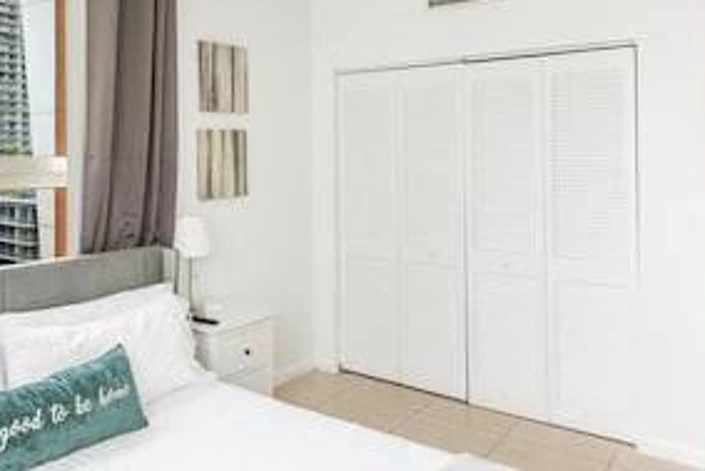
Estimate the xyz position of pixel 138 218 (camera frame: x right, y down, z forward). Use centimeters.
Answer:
(-106, -9, 313)

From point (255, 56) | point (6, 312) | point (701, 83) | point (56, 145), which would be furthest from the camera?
point (255, 56)

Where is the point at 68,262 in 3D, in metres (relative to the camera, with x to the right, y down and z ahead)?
(-1.24, 0.12, 2.74)

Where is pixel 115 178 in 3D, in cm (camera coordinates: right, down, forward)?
(-115, -28, 303)

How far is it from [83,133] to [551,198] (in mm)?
2540

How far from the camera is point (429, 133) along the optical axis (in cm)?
421

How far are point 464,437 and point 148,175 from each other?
218 centimetres

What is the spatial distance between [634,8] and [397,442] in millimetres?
2529

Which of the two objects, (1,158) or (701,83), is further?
(701,83)

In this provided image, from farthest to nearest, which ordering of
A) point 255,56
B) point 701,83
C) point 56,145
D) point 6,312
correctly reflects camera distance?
point 255,56, point 701,83, point 56,145, point 6,312

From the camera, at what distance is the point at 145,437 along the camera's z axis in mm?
2248

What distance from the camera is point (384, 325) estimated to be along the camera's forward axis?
4530 mm

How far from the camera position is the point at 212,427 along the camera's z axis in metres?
2.37

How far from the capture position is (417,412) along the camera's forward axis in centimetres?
411

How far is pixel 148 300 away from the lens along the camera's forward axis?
280cm

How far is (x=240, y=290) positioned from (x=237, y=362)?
2.37ft

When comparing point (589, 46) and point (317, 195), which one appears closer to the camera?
point (589, 46)

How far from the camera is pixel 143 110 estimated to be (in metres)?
3.09

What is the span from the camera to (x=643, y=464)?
3628mm

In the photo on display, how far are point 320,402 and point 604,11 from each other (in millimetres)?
2713

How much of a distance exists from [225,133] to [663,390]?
8.69 ft

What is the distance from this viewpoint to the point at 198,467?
2083 millimetres

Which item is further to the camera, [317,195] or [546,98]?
[317,195]
